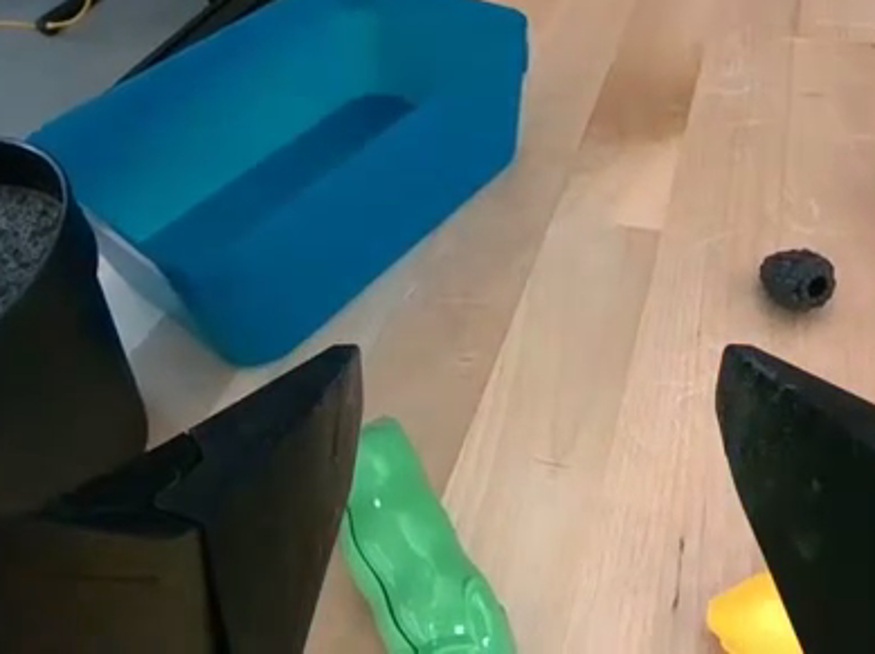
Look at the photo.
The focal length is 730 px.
Please estimate the fingertips' distance from the lumpy green pea pod.
[A] 0.10 m
[B] 0.05 m
[C] 0.20 m
Answer: A
Relative to the gripper, where exactly is the dark round plant pot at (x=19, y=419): left/right, above/below, ahead/behind?
[A] right 0.13 m, down 0.05 m and forward 0.07 m
[B] left 0.13 m, up 0.05 m and forward 0.07 m
[C] left 0.13 m, down 0.05 m and forward 0.07 m
[D] right 0.13 m, up 0.05 m and forward 0.07 m
Answer: C
